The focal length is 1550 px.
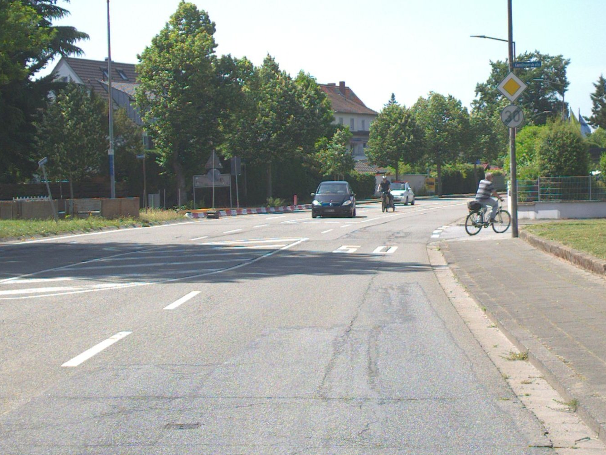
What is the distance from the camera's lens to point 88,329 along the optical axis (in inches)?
634

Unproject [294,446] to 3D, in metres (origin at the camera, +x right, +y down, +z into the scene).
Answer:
(-0.05, 1.24, 8.91)

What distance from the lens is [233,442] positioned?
8975 millimetres

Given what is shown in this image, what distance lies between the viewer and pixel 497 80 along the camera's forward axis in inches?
1550

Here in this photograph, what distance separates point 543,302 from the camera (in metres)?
18.4

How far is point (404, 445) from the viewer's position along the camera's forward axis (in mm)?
9046

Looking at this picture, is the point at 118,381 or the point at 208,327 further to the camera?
the point at 208,327

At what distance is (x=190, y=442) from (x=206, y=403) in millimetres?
1530

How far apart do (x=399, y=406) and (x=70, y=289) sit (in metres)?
11.8

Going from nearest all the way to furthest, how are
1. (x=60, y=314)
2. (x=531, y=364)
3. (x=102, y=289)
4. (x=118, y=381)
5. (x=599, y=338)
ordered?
(x=118, y=381), (x=531, y=364), (x=599, y=338), (x=60, y=314), (x=102, y=289)

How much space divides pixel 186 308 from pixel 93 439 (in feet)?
31.9

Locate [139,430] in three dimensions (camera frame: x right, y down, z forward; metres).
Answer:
(-1.00, 1.24, 9.59)

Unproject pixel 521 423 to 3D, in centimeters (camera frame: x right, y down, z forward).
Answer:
(138, 123, 978)

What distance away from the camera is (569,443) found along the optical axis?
30.1 ft

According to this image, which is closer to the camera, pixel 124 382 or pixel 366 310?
pixel 124 382

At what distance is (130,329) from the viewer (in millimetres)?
16110

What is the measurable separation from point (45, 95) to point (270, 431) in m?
70.8

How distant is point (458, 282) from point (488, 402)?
13.8m

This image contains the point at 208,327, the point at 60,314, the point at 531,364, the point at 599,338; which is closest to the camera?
the point at 531,364

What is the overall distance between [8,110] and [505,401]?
69418 mm

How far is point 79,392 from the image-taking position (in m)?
11.2

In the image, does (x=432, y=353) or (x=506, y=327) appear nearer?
(x=432, y=353)

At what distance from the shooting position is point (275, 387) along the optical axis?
1145 centimetres
